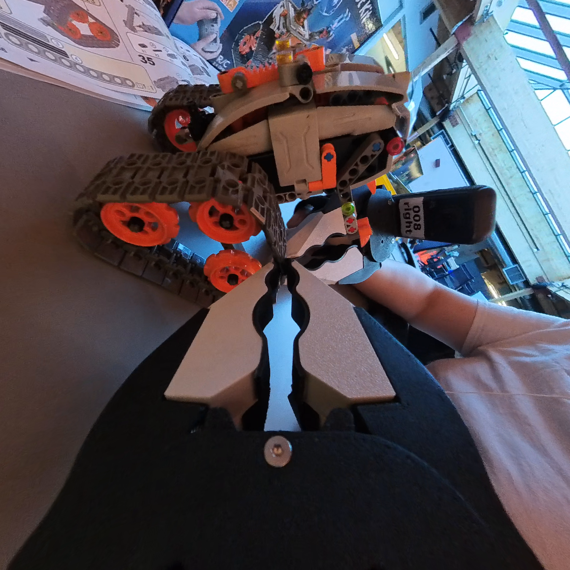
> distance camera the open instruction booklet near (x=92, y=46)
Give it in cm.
Its depth is about 18.2 centimeters.
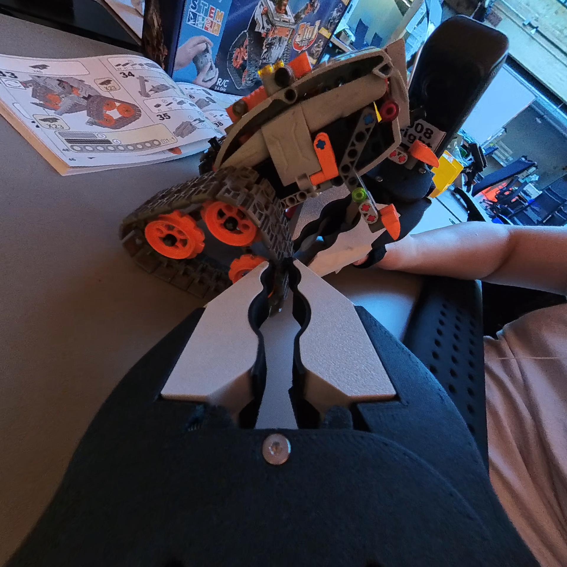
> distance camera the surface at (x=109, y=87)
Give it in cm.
Its depth is about 23.2 centimeters.
